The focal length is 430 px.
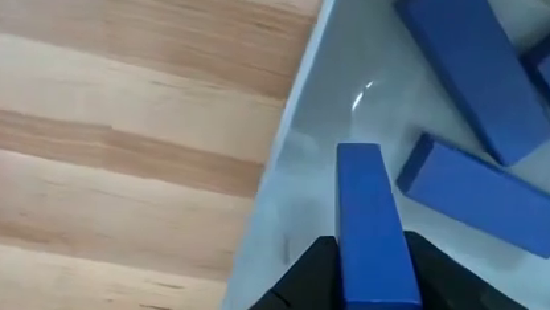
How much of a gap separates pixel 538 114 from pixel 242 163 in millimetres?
118

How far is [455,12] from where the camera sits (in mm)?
143

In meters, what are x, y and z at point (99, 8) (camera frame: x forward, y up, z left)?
(0.163, 0.052, 0.062)

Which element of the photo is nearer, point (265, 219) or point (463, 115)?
point (463, 115)

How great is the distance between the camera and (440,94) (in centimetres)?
16.6

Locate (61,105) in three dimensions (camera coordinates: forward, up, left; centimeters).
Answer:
(17.5, 1.9, 8.1)

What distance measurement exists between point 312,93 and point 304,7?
3.2cm

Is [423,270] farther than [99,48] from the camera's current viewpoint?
No

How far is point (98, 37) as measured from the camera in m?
0.17

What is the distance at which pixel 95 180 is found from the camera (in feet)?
0.61

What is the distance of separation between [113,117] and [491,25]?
145mm

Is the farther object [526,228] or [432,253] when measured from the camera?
[526,228]

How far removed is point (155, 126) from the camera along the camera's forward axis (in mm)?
177

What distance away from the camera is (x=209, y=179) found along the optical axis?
0.605ft

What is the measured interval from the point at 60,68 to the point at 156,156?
4.7cm

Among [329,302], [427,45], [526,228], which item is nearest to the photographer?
[329,302]

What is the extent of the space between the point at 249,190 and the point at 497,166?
0.11 meters

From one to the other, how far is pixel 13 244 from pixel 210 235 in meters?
0.08

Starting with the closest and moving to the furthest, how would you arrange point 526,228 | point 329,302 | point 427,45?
point 329,302
point 427,45
point 526,228

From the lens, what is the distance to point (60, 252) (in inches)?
7.74

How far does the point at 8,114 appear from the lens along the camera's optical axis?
17.7cm

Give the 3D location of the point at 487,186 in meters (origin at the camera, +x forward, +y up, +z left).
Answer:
(0.163, -0.012, -0.086)

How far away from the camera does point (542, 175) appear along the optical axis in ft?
0.59
